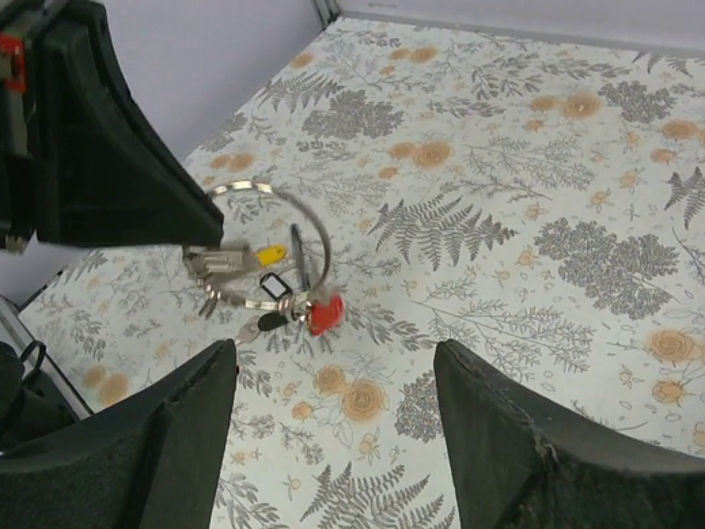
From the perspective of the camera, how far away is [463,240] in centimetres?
54.0

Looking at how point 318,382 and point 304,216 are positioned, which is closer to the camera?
point 318,382

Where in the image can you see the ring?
(284,230)

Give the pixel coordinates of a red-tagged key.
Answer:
(326,312)

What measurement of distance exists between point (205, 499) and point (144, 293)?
582 millimetres

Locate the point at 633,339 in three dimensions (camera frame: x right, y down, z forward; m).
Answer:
(0.223, 0.059, 0.423)

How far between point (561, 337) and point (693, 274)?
0.393 feet

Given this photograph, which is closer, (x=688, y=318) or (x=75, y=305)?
(x=688, y=318)

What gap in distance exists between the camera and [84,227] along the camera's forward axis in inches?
10.01

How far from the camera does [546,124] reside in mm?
604

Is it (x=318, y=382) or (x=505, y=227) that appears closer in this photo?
(x=318, y=382)

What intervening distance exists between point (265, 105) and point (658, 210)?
0.57 m

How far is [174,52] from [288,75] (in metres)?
0.18

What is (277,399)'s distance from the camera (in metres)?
0.49

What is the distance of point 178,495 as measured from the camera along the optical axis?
3.75 inches

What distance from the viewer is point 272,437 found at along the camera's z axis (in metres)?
0.47

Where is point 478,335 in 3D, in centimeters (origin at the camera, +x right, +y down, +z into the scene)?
(11.1, 6.2, 46.9)

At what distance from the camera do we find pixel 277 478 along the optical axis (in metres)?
0.45

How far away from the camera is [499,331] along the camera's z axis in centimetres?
46.6
